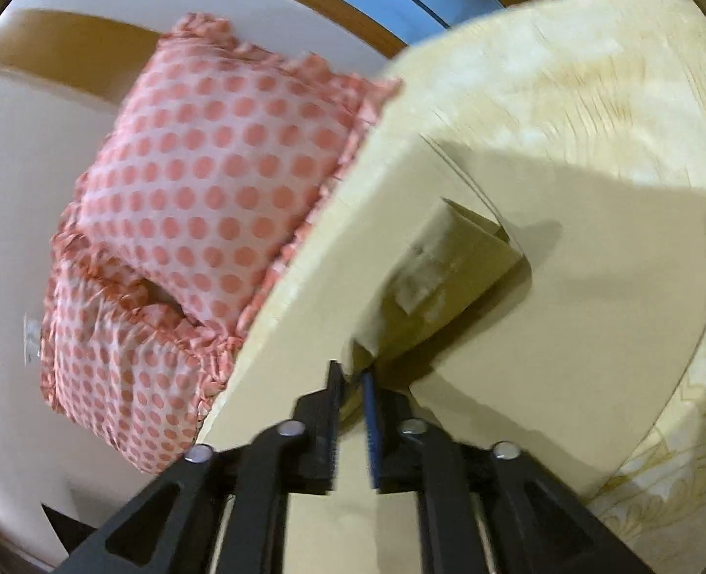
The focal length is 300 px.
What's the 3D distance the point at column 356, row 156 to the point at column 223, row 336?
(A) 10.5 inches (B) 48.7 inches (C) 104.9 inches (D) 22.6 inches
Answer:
(A) 10.5 inches
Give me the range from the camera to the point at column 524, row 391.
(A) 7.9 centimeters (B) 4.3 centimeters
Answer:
(A) 7.9 centimeters
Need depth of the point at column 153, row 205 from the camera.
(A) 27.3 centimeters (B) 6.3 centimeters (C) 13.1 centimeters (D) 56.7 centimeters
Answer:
(A) 27.3 centimeters
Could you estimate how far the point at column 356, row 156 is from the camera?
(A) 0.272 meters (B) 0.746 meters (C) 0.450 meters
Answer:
(A) 0.272 meters
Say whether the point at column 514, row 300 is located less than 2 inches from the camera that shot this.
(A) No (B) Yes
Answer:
(A) No
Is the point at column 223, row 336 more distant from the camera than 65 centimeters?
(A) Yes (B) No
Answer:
(B) No
